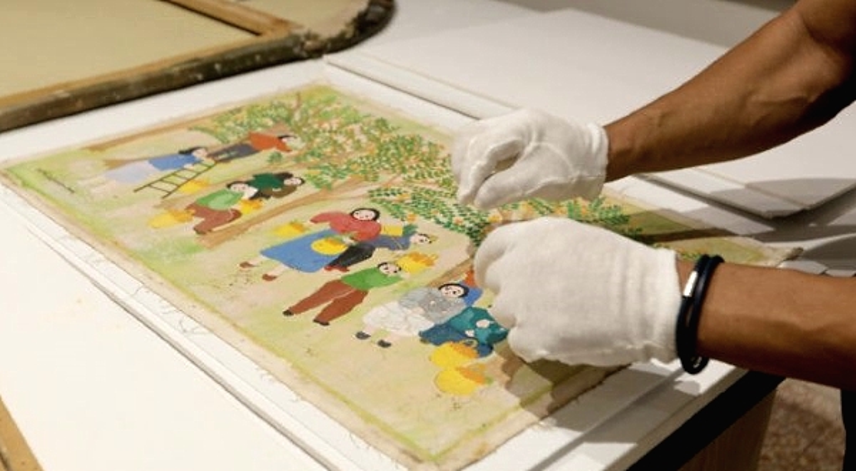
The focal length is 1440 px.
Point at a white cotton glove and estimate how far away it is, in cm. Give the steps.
Location: (579, 293)
Endpoints: (475, 261), (675, 321)
Size in pixels = √((675 - 475)² + (321 - 261)²) = 209 px
Physical size ≈ 13.1 cm
Depth = focal length · physical size / size in pixels = 1440 · 13.1 / 209 = 90.3 cm
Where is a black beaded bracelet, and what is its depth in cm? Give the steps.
Location: (694, 313)
Endpoints: (684, 370), (702, 256)
Size in pixels = √((702 - 684)² + (370 - 256)²) = 115 px
Physical size ≈ 7.1 cm
Depth = focal length · physical size / size in pixels = 1440 · 7.1 / 115 = 88.9 cm
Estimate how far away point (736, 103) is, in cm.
114.1
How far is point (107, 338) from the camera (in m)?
0.967
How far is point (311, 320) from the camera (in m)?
0.976
